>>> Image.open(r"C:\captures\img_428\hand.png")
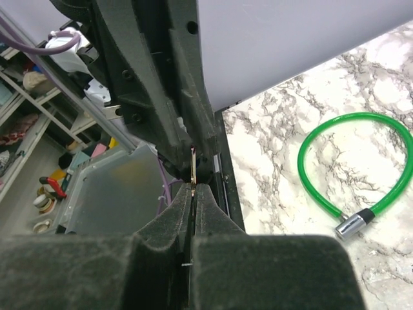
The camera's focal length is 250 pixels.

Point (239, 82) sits 743 mm from the camera.
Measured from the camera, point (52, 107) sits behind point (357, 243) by 2117 mm.
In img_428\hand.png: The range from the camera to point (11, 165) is 2032 mm.
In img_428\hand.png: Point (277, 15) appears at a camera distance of 625 mm.
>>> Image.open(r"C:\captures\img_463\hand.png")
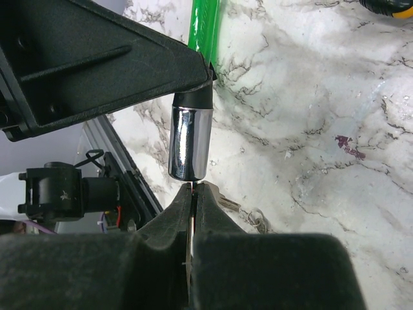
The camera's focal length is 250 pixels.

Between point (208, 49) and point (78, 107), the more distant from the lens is point (208, 49).
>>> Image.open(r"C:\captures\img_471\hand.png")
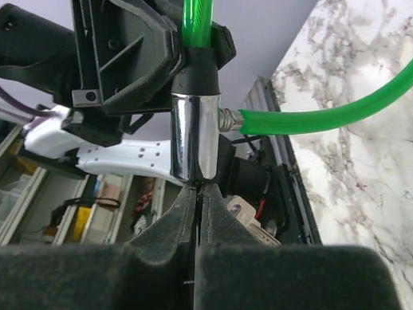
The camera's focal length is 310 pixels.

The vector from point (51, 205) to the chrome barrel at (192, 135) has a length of 2473 mm.
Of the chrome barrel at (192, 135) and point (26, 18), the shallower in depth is the chrome barrel at (192, 135).
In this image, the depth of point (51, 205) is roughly 2305 mm.
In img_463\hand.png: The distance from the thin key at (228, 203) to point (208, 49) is 179 mm.
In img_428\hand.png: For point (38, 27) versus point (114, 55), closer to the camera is point (114, 55).
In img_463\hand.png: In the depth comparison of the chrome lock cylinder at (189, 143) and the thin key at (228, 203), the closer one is the chrome lock cylinder.
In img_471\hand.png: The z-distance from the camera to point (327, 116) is 149 mm.
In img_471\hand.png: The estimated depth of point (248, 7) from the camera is 593 mm.
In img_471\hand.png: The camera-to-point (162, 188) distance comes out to 2763 mm.
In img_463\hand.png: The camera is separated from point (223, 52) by 289 mm.
